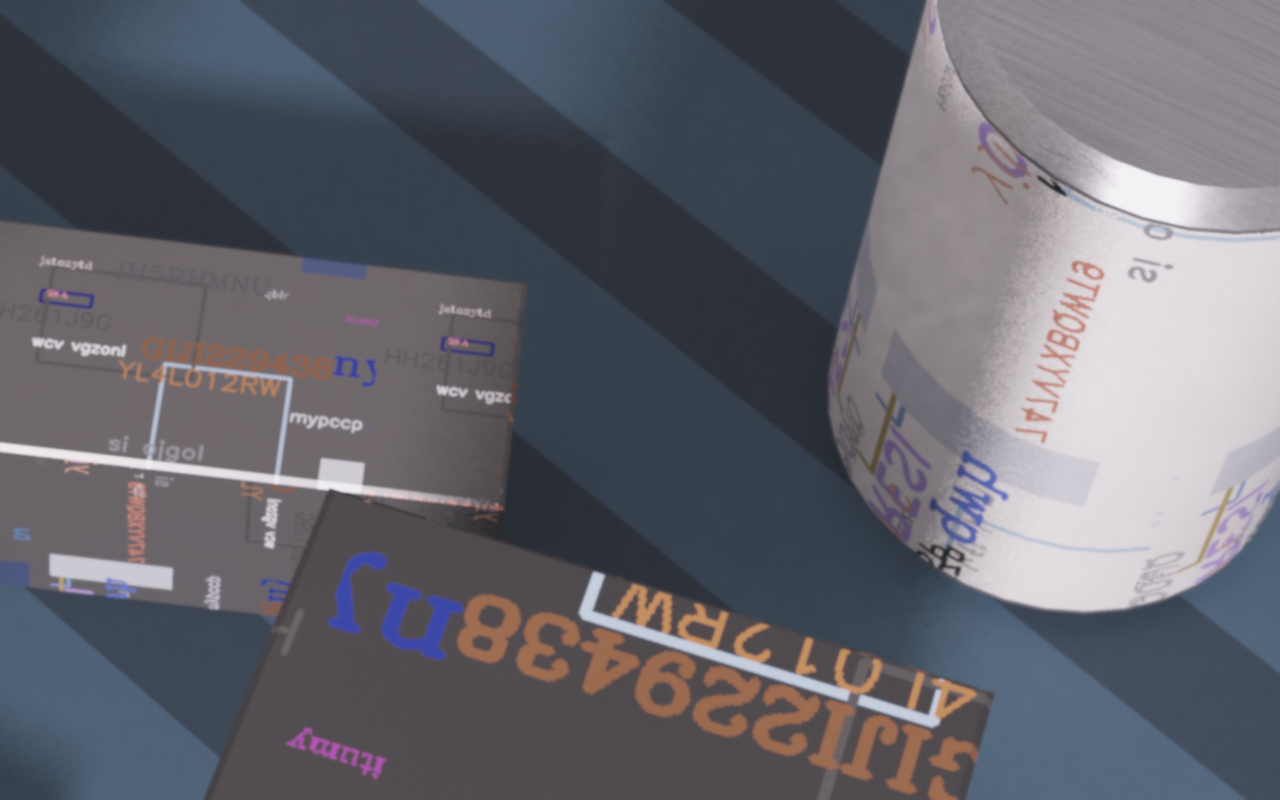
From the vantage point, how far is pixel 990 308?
57.7 centimetres

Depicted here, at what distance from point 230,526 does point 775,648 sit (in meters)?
0.212

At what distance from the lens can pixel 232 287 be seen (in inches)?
23.74

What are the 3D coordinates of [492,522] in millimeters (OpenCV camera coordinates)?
(-21, 18, 591)

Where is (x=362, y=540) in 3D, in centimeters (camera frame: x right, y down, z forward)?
(-2.7, 1.4, 39.9)

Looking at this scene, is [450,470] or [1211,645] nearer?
[450,470]

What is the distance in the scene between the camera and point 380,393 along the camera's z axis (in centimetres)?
59.6

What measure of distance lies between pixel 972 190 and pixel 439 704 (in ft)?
0.638

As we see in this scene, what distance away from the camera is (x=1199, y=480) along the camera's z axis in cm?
60.2

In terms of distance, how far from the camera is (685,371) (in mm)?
651

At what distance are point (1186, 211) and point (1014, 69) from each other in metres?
0.031

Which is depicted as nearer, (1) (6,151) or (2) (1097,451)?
(2) (1097,451)

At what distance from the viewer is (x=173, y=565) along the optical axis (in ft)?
1.992

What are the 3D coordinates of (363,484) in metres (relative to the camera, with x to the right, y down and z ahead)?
(-0.040, 0.012, 0.587)

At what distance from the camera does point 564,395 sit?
0.646 metres

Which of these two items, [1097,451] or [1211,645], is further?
[1211,645]

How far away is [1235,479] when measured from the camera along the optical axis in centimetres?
60.7

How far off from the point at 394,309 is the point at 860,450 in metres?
0.078

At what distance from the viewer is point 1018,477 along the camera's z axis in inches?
23.71

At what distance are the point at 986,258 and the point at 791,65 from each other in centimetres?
12.6
